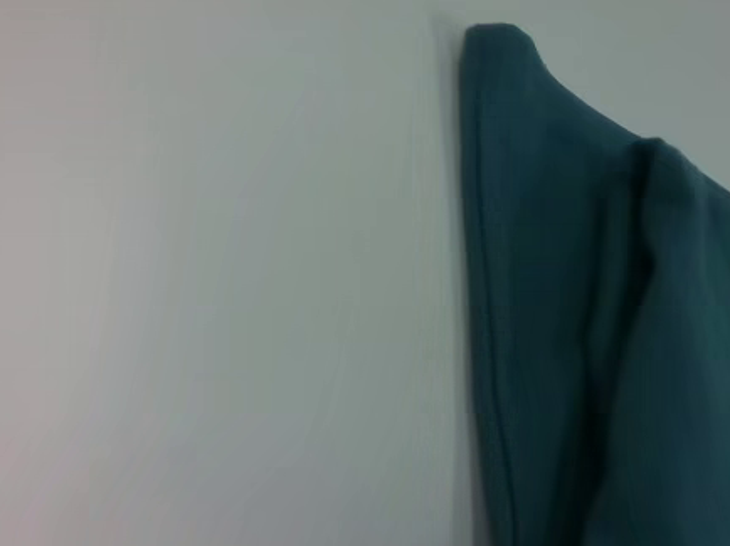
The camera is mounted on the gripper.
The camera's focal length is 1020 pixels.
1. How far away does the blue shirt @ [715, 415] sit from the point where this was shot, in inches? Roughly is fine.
10 inches
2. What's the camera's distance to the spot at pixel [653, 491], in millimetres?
227 millimetres
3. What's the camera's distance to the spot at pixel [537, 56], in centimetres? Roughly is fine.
32 centimetres
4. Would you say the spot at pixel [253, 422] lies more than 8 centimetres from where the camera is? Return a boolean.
true
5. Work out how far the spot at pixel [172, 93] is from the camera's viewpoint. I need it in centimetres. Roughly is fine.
23 centimetres
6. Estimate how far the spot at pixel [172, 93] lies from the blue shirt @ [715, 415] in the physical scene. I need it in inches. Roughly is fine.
6 inches
